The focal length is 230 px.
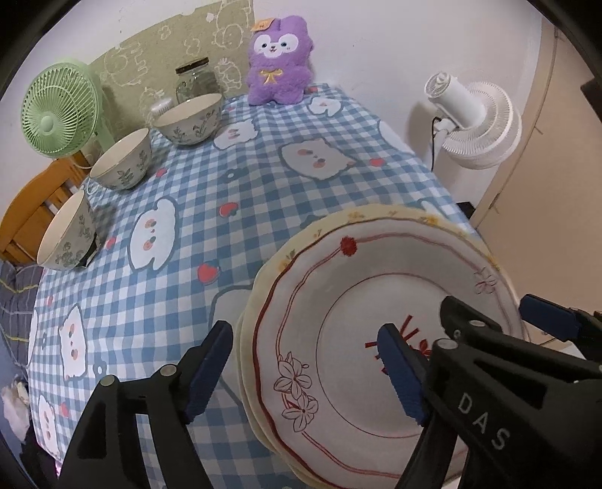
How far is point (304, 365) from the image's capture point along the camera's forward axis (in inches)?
4.87

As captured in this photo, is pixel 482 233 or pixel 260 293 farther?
pixel 482 233

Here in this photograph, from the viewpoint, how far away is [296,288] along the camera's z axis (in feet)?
0.454

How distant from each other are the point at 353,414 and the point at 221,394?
0.100m

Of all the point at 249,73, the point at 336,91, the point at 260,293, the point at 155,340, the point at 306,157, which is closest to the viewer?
the point at 260,293

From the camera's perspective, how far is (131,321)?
18.3 cm

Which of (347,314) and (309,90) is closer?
(347,314)

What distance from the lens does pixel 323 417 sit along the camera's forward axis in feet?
0.353

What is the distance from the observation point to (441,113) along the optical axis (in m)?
0.436

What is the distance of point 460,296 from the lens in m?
0.142

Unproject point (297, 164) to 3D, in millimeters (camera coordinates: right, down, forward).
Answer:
(-9, -124, 277)

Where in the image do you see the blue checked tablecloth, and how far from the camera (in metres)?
(233, 158), 0.297 metres

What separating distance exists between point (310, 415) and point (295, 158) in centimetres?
28.3

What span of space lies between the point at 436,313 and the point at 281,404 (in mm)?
120

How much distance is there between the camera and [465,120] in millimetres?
400

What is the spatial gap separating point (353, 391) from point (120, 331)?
0.229 m

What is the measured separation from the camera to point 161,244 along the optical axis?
22.9 cm

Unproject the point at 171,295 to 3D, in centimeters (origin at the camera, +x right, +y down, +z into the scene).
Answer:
(-12.8, 3.1, 19.6)
